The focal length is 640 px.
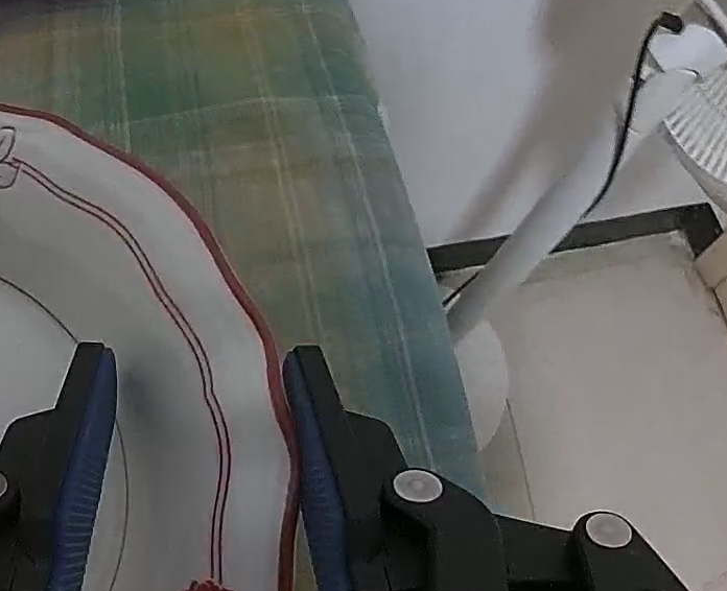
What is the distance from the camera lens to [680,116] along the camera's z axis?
417mm

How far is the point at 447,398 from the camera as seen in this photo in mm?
185

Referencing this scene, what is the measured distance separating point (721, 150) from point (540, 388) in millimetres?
648

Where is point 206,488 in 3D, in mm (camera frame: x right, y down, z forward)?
(-26, 35, 109)

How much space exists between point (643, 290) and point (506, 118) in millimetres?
583

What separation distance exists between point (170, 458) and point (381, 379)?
0.257ft

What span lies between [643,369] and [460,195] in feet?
1.639

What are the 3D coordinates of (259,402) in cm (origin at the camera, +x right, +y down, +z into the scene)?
(-1.8, 1.9, 11.1)

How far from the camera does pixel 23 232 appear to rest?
0.413 ft

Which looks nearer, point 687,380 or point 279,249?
point 279,249

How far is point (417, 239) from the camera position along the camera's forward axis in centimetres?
20.5

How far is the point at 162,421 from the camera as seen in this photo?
11.8 cm

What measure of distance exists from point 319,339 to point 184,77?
0.355 feet

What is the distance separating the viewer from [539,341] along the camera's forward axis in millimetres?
1021

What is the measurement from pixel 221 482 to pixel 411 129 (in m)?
0.580

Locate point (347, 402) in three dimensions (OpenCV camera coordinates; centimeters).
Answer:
(-0.4, 3.0, 17.9)

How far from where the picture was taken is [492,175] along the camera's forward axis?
0.778 metres

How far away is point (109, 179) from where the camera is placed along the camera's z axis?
0.123m

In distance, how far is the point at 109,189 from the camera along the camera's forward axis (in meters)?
0.123

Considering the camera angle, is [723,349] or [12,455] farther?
[723,349]

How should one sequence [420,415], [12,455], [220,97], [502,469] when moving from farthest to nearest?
[502,469]
[220,97]
[420,415]
[12,455]

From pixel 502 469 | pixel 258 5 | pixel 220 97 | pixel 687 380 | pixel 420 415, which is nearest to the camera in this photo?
pixel 420 415
